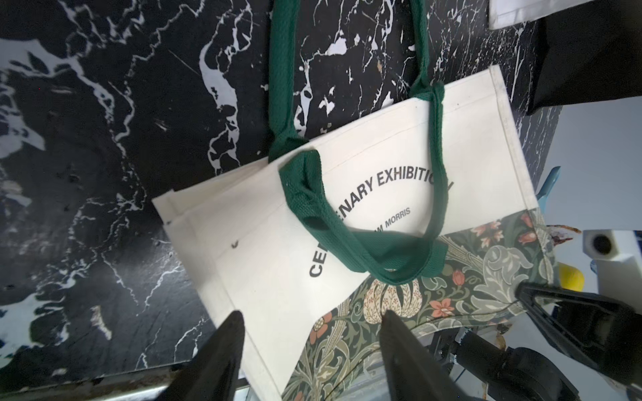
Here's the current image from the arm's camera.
Operator: Tell me how much farther the gripper must advance to line up with the canvas bag @ (382, 163). (in centimetres) Reply in plain English.
Robot: Close to 14.6 cm.
Operator: Calculate the gripper-frame translation, excluding approach, that aligns the gripper with the canvas bag @ (382, 163). (in centimetres) Reply in plain English.
Robot: Adjust 6.7 cm to the right and 1.5 cm up.
Operator: Quick check: fingertips to the fabric @ (500, 254), along the approach axis, how far? (in centimetres) Reply in plain English.
Robot: About 15.2 cm.
Operator: The gripper needs to line up with the fabric @ (500, 254); what side-to-side move does that take? (in centimetres) Reply in plain English.
Robot: Just about 22.9 cm to the right.
